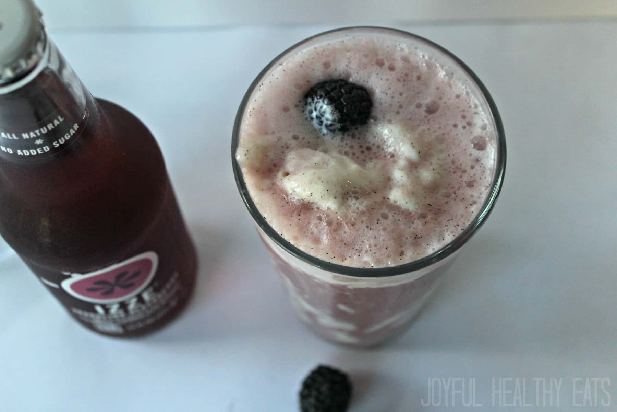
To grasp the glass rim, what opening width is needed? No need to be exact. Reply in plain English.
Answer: I'd put it at 3 inches.
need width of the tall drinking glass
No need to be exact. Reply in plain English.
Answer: Somewhere near 3 inches.
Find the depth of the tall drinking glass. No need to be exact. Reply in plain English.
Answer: 11 inches or so.
